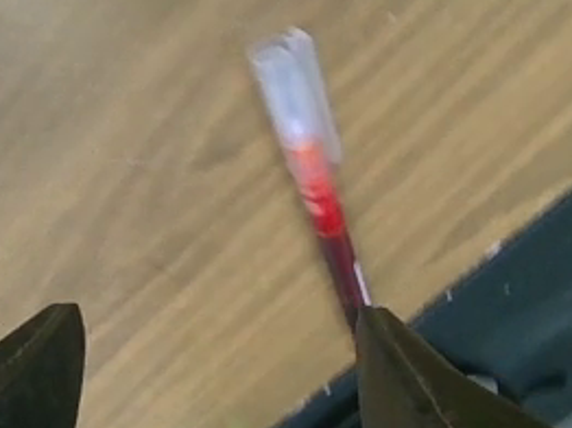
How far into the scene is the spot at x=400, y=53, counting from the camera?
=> 21.9 cm
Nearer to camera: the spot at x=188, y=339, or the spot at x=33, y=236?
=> The spot at x=33, y=236
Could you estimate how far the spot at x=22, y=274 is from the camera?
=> 23.7 cm
